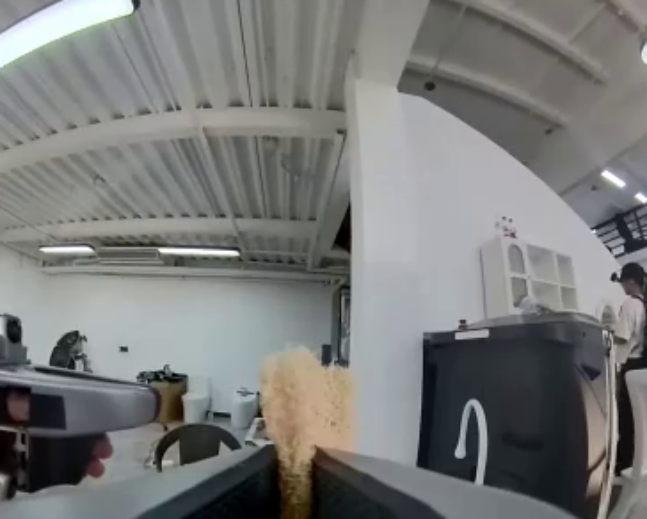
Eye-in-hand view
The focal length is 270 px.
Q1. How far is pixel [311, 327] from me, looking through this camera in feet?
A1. Approx. 15.3 feet

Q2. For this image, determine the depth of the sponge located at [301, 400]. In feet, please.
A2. Approx. 0.3 feet

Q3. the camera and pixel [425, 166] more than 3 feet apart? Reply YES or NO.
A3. YES

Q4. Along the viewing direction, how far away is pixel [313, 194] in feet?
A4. Approx. 10.1 feet

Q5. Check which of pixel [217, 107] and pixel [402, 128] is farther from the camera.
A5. Pixel [217, 107]

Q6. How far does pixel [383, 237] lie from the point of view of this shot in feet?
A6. Approx. 3.7 feet

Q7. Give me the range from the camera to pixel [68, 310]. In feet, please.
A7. Approx. 13.1 feet

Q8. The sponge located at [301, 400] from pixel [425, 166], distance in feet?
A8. Approx. 9.3 feet

